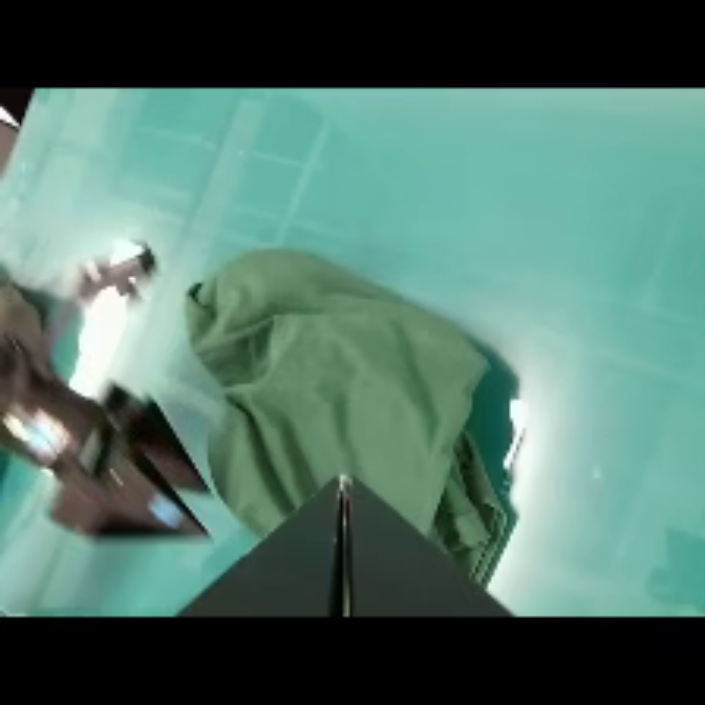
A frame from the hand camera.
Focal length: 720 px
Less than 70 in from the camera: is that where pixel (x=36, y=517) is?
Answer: Yes
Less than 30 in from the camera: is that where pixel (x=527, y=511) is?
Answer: Yes
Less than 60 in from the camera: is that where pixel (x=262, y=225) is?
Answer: Yes
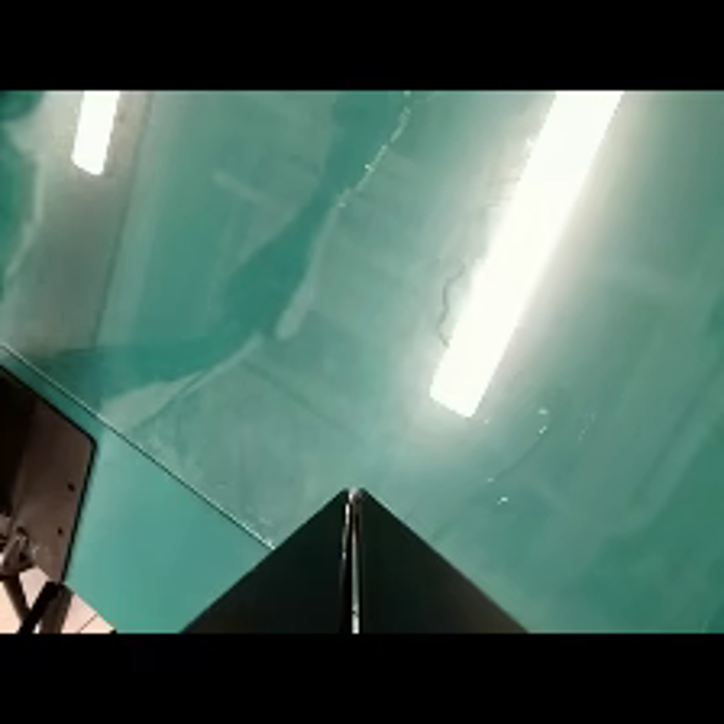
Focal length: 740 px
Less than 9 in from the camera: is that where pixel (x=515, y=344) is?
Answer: No
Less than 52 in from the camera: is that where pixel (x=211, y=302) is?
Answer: Yes
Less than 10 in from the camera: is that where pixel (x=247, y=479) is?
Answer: No
